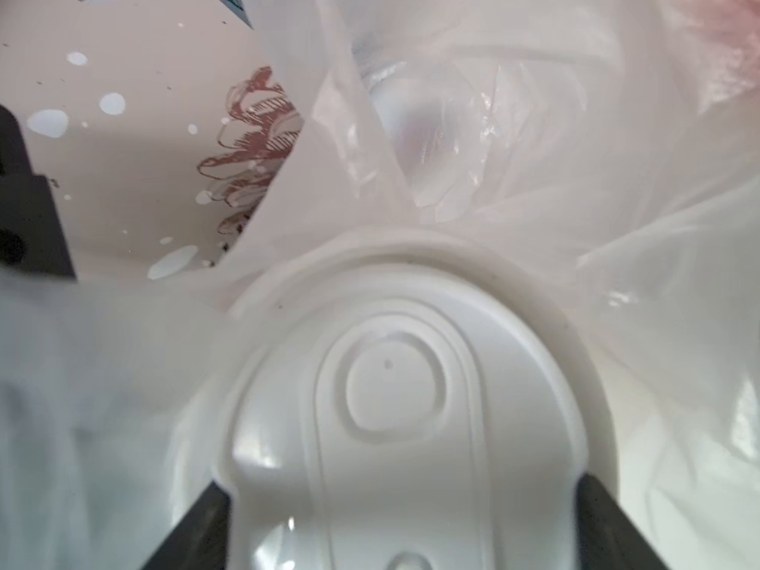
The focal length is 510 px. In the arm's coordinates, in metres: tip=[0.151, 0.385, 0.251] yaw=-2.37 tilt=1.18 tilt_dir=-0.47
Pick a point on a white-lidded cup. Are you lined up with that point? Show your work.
White-lidded cup: pixel (404, 432)
Spot straight below the gripper: (406, 502)
Gap right in the picture: about 0.007 m
Gap up in the picture: about 0.009 m
Picture right, in the arm's axes = (cos(yaw), sin(yaw)) = (cos(-2.37), sin(-2.37)) = (-0.717, -0.697)
Picture up, in the arm's axes = (-sin(yaw), cos(yaw)) = (0.697, -0.717)
Move = gap right * picture right + gap up * picture up = 0.007 * (-0.717, -0.697) + 0.009 * (0.697, -0.717) = (0.001, -0.011) m
Goal = tip + move = (0.151, 0.385) + (0.001, -0.011) = (0.152, 0.374) m
Length of the move = sqrt(0.001^2 + (-0.011)^2) = 0.011 m
Lined up (within 0.02 m)? 0.011 < 0.02, so yes
